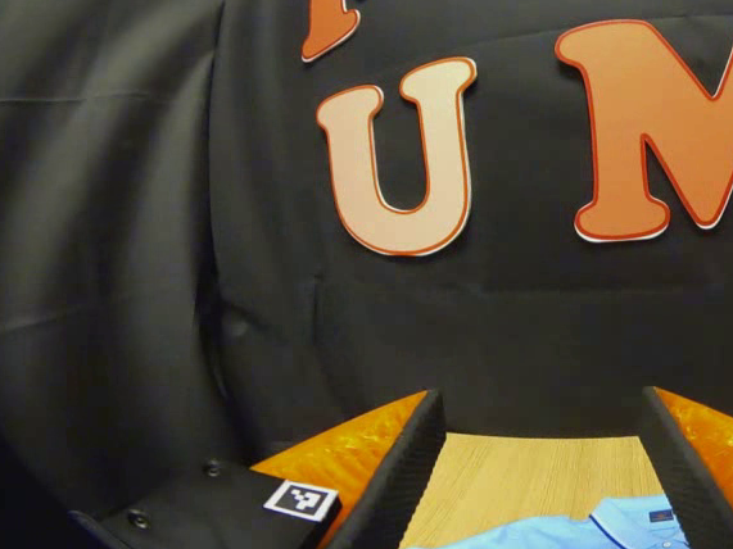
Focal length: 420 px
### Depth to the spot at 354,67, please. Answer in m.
0.667 m

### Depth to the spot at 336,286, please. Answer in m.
0.783 m

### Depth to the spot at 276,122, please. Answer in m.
0.814 m

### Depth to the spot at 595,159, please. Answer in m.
0.426 m

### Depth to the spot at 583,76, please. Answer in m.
0.405 m

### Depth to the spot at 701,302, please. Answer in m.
0.393 m

